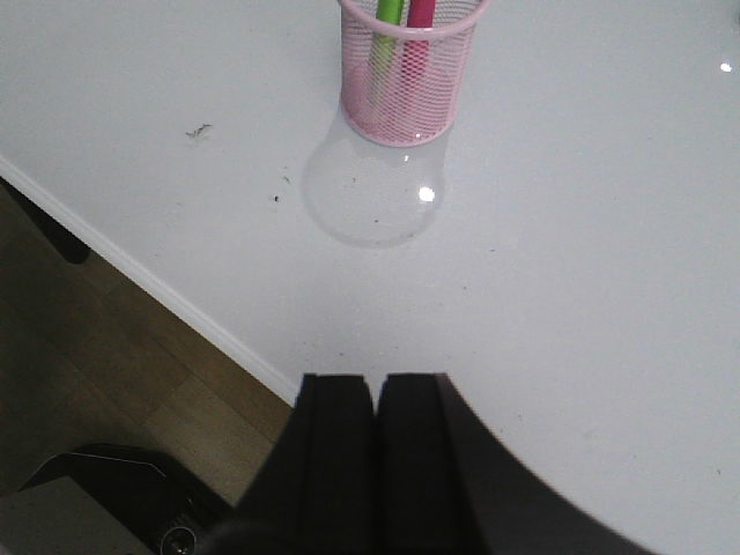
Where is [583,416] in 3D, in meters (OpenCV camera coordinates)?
(0.110, 0.079, 0.299)

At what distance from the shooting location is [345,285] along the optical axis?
32.9 centimetres

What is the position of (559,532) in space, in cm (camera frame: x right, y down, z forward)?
(2.3, 3.3, 7.1)

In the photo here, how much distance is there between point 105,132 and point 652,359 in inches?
14.24

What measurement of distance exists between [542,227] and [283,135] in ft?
0.58

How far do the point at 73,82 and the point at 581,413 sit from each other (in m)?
0.39

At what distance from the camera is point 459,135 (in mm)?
378

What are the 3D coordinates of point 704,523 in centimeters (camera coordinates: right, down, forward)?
(16.1, 12.5, 27.7)

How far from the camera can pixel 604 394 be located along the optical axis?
30.4 cm

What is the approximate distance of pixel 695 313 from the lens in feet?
1.07

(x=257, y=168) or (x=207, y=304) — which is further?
(x=257, y=168)

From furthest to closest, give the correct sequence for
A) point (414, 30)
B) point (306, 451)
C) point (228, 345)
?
1. point (228, 345)
2. point (414, 30)
3. point (306, 451)

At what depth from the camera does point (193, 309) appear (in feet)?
1.05

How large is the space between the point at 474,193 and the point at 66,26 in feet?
1.05

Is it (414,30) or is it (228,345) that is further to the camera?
(228,345)

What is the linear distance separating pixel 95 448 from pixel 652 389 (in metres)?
0.96

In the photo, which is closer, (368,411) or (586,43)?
(368,411)

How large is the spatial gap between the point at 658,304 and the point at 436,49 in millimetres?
191

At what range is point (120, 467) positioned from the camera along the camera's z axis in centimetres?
91.4

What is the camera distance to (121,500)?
0.88m

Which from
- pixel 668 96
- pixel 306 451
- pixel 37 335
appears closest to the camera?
pixel 306 451

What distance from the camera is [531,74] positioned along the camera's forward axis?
0.40 metres

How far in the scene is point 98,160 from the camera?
36.4 centimetres
